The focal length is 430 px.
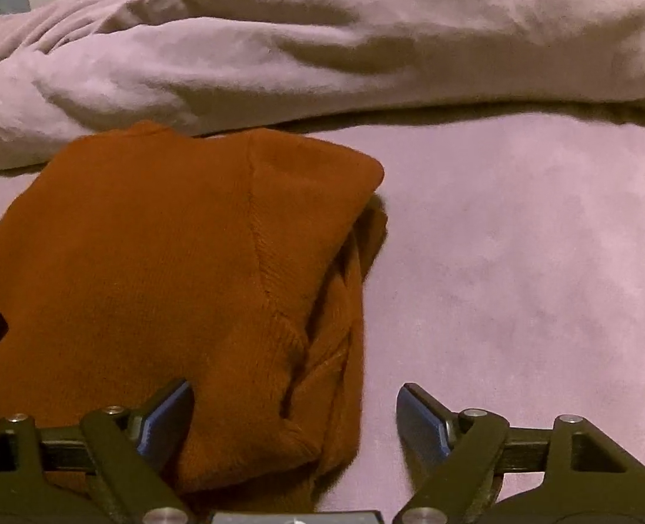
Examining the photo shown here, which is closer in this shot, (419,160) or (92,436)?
(92,436)

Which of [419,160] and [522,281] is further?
[419,160]

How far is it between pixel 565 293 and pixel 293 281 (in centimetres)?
13.7

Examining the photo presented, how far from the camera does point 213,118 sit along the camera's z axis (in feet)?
1.185

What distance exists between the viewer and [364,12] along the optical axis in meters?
0.312

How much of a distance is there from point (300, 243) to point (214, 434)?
0.246 feet

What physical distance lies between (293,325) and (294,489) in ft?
0.166

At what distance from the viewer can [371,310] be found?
0.205 metres

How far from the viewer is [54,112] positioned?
0.381 meters

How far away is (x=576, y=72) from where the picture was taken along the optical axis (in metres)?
0.313

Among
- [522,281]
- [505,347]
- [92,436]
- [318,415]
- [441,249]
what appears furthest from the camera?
[441,249]

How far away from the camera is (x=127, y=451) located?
7.1cm

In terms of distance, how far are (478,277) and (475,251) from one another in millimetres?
20

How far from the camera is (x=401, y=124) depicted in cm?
34.4

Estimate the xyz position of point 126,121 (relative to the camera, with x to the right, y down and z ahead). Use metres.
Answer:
(-0.182, -0.134, 0.368)

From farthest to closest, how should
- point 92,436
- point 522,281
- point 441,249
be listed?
point 441,249 > point 522,281 > point 92,436

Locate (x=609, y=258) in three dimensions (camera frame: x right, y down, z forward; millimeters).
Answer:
(158, -4, 204)

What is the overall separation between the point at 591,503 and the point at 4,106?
1.876 feet

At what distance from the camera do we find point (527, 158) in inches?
11.11

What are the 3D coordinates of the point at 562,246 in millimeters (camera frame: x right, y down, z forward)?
(133, -10, 217)

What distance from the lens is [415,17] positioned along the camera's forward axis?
0.303m

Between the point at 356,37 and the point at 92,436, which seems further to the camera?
the point at 356,37

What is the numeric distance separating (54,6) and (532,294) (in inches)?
37.92
